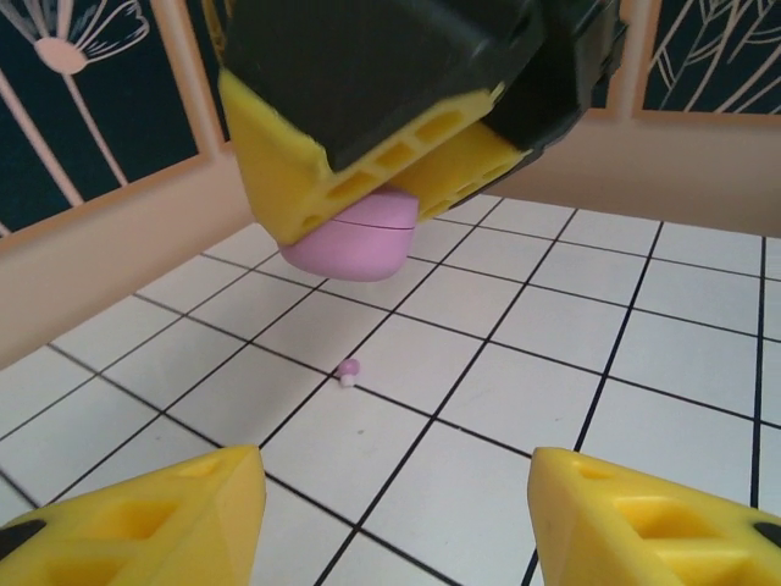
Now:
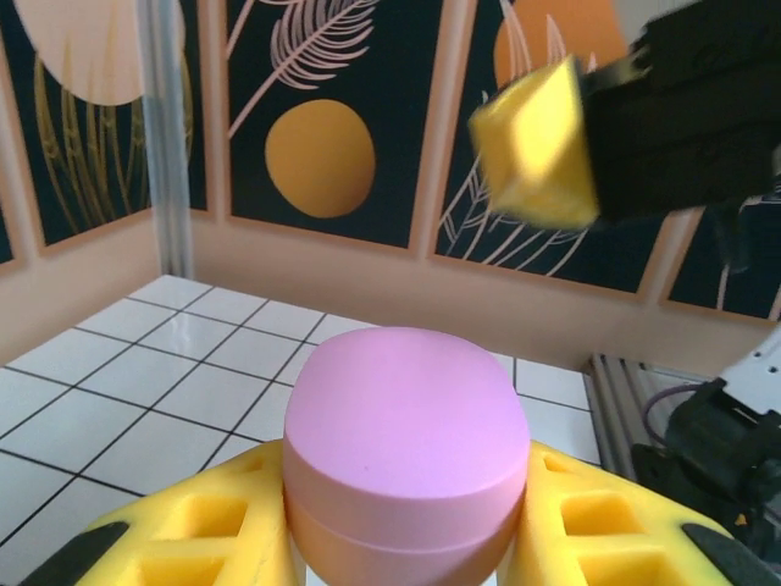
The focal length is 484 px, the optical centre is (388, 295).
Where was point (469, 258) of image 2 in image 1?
[693, 108]
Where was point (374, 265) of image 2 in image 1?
hidden
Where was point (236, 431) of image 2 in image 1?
[397, 310]
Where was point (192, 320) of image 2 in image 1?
hidden
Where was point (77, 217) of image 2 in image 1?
hidden
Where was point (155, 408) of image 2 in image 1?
[320, 287]
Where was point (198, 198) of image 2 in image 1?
hidden
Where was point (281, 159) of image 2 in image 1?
hidden
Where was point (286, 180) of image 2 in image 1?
hidden
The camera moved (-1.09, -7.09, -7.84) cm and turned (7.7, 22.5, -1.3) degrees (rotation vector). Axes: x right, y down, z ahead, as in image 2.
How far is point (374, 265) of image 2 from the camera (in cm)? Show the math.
Match in image 1: hidden, so can't triangulate
Depth by eye ≈ 79.2 cm
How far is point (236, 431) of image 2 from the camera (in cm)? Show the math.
Match in image 1: (397, 310)
Lens distortion: small
With the camera's turn undone = (397, 310) rotated by (-7.7, -22.5, 1.3) degrees = (195, 378)
Shift in y = 378 - 431 = -53 px
Pixels from centre = 378 - 295 = 83 px
Depth = (focal length × move down - pixels from centre × move ahead) / shift = (484 × (-7.09) - 83 × (-7.84)) / (-53) = (-3431.56 - (-650.72)) / (-53) = -2780.84 / (-53) = 52.5 cm
